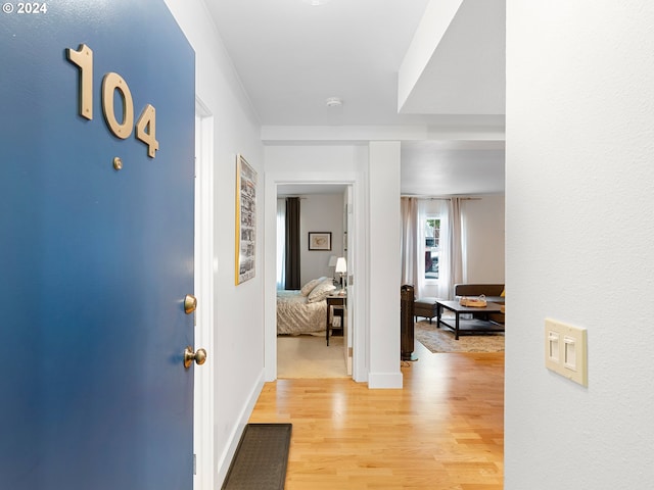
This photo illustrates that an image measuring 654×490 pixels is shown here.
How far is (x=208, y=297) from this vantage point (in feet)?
6.23

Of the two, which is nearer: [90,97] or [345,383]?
[90,97]

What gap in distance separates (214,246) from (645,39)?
181cm

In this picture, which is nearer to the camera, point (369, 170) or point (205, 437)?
point (205, 437)

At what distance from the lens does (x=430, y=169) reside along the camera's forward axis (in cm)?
509

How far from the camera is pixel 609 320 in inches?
24.7

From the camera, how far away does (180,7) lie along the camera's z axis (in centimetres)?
145

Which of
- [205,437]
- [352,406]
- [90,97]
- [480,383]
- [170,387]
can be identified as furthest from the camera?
[480,383]

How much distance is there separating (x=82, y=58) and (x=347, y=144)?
310cm

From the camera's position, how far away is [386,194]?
348 centimetres

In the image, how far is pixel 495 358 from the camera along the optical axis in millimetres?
4438

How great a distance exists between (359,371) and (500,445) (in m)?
1.41

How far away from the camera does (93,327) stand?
2.46ft

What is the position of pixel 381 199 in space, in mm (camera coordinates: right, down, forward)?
(513, -426, 3475)

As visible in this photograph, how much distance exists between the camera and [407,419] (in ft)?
9.37

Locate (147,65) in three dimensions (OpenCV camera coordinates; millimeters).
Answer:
(-466, -466, 962)

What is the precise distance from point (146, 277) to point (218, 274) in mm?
1110

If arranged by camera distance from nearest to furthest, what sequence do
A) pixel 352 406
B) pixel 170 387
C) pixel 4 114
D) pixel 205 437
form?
pixel 4 114, pixel 170 387, pixel 205 437, pixel 352 406

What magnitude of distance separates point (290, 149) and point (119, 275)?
3.08 meters

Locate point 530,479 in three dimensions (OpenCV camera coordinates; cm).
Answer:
(47, 54, 86)

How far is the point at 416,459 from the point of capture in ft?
7.61

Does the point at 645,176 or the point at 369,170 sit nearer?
the point at 645,176

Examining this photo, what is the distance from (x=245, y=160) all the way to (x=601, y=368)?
2544mm
